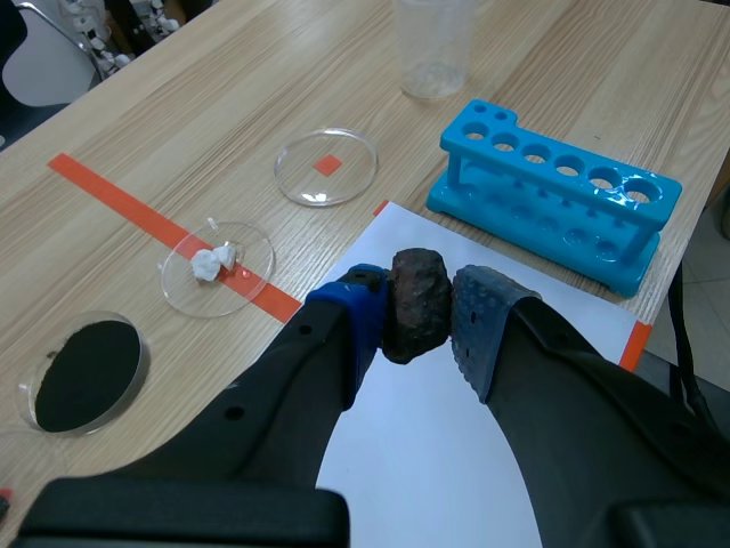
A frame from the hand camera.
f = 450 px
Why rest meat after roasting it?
Resting lets the juices settle so that less is lost when the meat is cut.
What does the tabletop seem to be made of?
Wood or wood-look laminate
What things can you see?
I can see a gripper holding a dark lump, a blue rack, a white paper sheet, clear round dishes, a plastic cup and orange tape on a table.
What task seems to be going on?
Picking up and moving a dark, rock-like lump
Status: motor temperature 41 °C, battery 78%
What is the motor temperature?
The motor temperature is 41 °C.
Quick one: depth of the mineral @ column 416, row 295? A rough figure will do.
14 cm
